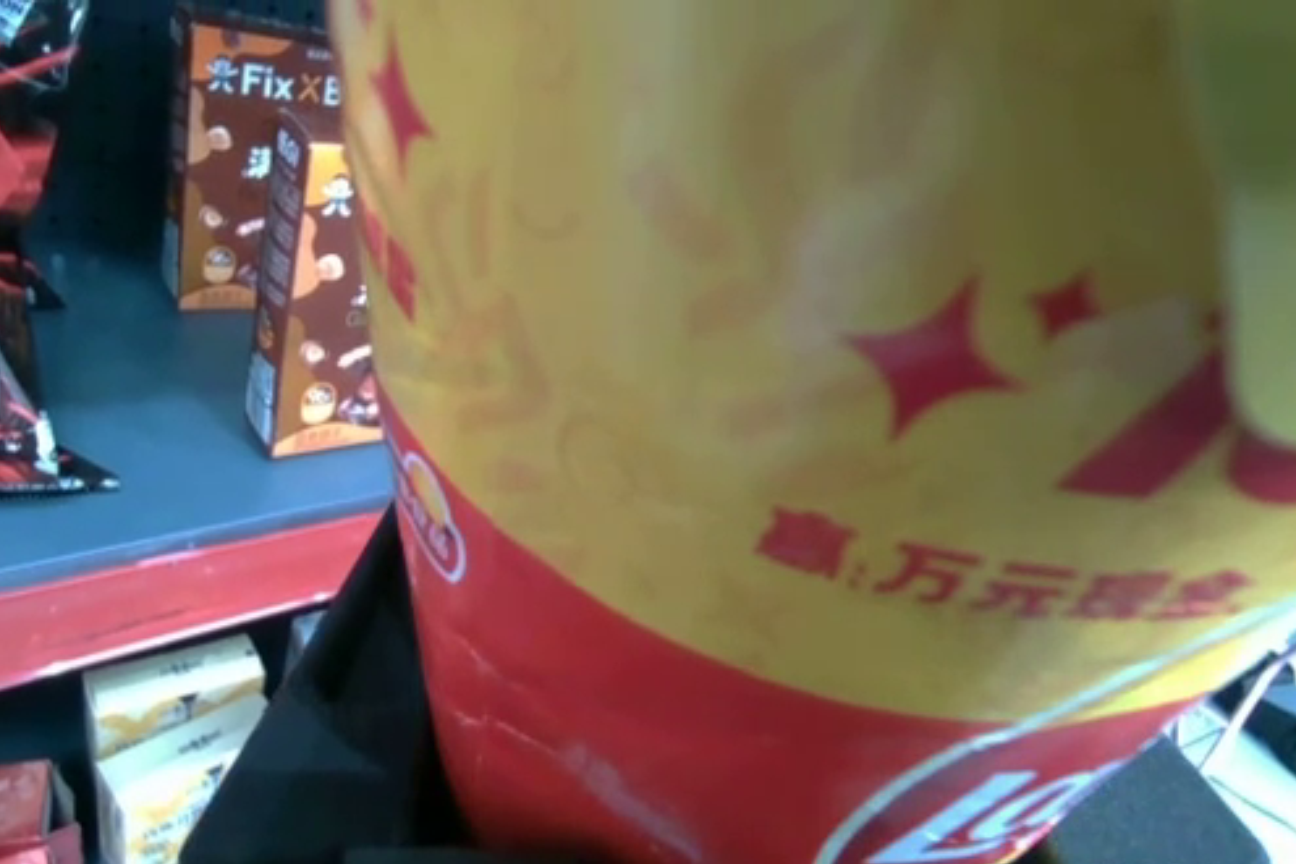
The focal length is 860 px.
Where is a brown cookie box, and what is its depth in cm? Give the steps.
Pixel: (312, 396)
Endpoints: (282, 119), (317, 447)
Apparent size = sqrt((317 - 282)**2 + (447 - 119)**2) = 330 px
True size ~ 18.0 cm
Depth = focal length * true size / apparent size = 860 * 18.0 / 330 = 46.9 cm
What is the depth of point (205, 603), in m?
0.44
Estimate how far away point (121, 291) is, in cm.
55.3
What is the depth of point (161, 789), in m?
0.65
